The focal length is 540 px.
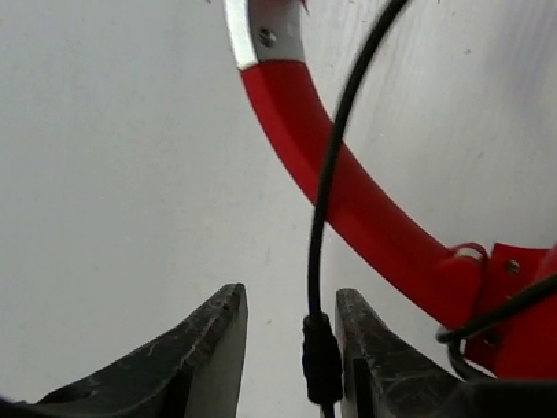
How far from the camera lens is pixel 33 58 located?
387 mm

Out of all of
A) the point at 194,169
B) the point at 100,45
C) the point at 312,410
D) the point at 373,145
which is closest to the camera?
the point at 373,145

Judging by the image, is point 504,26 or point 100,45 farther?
point 100,45

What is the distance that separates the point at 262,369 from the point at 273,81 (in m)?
0.23

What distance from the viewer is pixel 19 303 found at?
451 mm

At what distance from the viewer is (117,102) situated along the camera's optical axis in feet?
1.12

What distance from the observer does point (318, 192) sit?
0.10 meters

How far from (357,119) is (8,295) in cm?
35.7

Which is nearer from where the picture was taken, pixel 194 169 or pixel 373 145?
pixel 373 145

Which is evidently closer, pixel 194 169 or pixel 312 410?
pixel 312 410

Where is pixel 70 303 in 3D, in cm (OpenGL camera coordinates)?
(-15.5, -7.1, -40.7)

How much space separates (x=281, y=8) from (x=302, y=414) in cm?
23.8

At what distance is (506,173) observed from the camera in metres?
0.21

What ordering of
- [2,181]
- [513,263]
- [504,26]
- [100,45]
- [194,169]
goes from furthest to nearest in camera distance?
[2,181] > [100,45] > [194,169] > [504,26] > [513,263]

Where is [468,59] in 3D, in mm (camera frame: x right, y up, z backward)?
(76, 59, -213)

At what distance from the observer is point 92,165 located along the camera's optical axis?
366 mm

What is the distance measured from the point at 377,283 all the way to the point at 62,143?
0.818 ft

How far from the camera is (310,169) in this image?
0.10 meters

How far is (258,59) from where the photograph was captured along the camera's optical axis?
0.10m

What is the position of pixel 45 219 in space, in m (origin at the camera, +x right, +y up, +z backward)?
(-0.172, -0.009, -0.409)

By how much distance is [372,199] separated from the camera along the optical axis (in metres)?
0.10

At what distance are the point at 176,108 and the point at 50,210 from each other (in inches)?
6.03

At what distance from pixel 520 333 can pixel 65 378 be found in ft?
1.37
